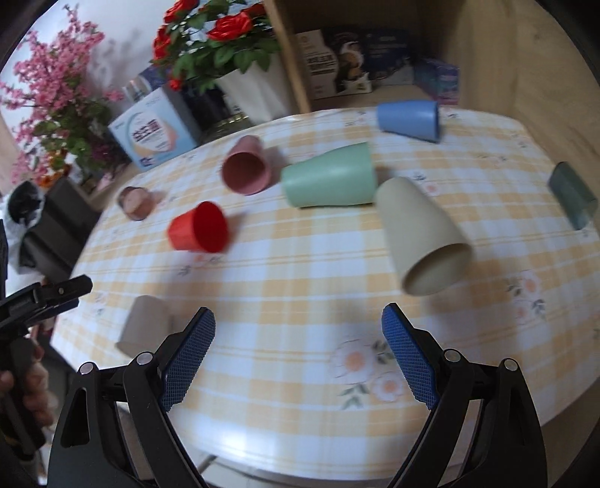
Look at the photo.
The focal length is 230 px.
Estimate how far from the lens pixel column 295, row 437 is.
Answer: 14.8 centimetres.
I'm checking: pixel column 356, row 304 further than 10 centimetres from the camera? Reply YES or NO.
Answer: YES.
Check whether the distance from the camera to pixel column 429, row 269 is below 10 centimetres. Reply YES or NO.
Answer: NO.
what's the real distance pixel column 199, row 302 to pixel column 447, row 387
Answer: 25.7 centimetres.
Depth to pixel column 186, row 298, please.
Answer: 26.1 centimetres.
What distance is pixel column 447, row 387 from the camera at?
Answer: 5.4 centimetres.
